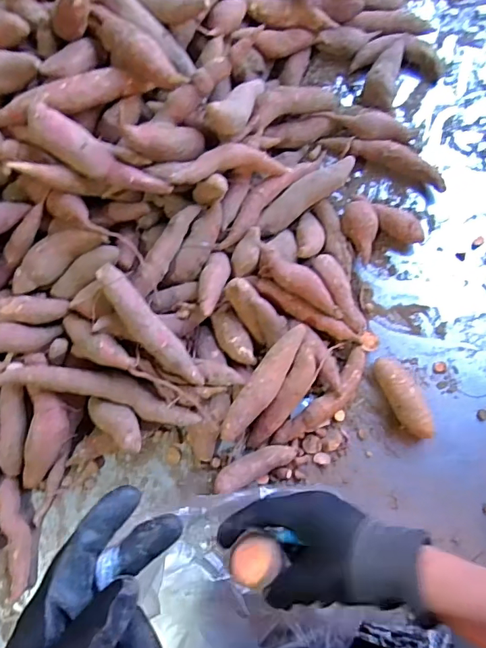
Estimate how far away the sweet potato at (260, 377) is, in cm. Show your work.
Endpoints: (304, 325), (225, 441)
Physical span: about 14.9 cm
Span in the image = sqrt((304 - 225)^2 + (441 - 325)^2) = 140 px
Focal length: about 470 px
Depth = focal length * physical span / span in the image = 470 * 14.9 / 140 = 50.0 cm
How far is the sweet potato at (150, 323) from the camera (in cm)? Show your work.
Endpoints: (97, 270), (196, 385)
Physical span: about 15.0 cm
Span in the image = sqrt((196 - 97)^2 + (385 - 270)^2) = 152 px
Depth = focal length * physical span / span in the image = 470 * 15.0 / 152 = 46.4 cm
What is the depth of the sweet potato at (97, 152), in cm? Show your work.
Endpoints: (31, 103), (168, 194)
Physical span: about 16.0 cm
Span in the image = sqrt((168 - 31)^2 + (194 - 103)^2) = 164 px
Depth = focal length * physical span / span in the image = 470 * 16.0 / 164 = 45.9 cm
